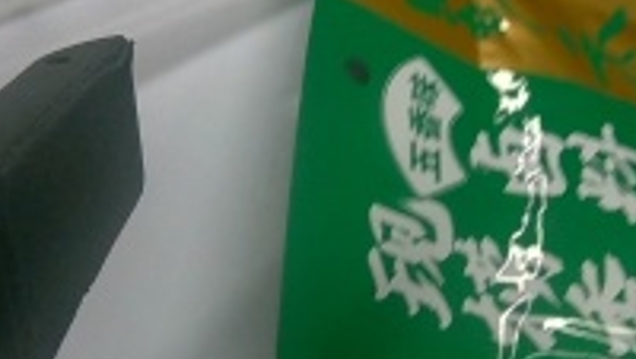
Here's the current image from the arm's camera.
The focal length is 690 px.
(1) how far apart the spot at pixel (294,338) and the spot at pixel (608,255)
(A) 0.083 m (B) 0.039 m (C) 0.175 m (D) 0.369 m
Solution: A
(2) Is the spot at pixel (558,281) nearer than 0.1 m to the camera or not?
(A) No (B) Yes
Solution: A
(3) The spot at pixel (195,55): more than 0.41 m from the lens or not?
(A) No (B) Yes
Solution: A
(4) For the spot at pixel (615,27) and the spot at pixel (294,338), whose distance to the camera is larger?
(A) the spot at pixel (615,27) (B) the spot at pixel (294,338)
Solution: A
